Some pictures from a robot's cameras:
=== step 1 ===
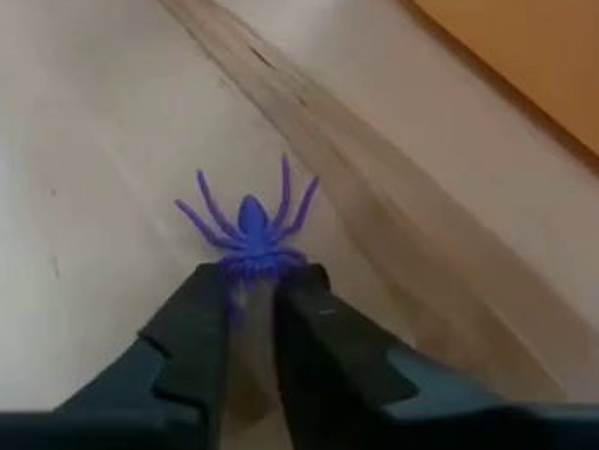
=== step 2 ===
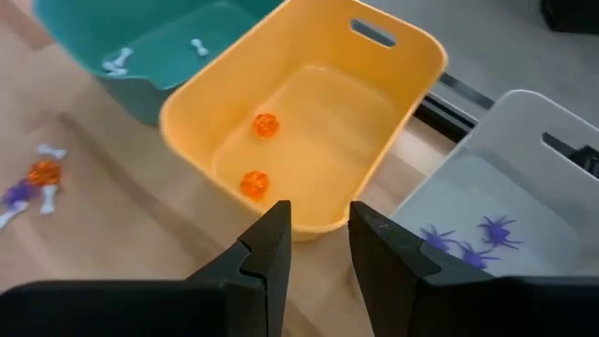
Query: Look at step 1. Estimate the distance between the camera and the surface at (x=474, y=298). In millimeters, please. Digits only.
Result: 118
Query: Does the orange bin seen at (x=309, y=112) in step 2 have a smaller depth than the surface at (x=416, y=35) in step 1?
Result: No
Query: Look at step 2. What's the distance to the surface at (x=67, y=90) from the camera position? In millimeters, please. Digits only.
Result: 303
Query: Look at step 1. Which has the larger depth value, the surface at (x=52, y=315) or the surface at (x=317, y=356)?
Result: surface at (x=52, y=315)
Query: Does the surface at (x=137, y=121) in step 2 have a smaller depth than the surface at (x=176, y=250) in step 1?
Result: No
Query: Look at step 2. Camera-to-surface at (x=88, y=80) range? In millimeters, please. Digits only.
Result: 311
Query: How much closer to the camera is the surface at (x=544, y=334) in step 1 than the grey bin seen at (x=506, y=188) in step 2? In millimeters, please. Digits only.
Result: 151
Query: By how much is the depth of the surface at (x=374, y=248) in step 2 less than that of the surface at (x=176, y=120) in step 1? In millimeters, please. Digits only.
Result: 43
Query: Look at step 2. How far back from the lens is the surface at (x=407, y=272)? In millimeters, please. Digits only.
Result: 64
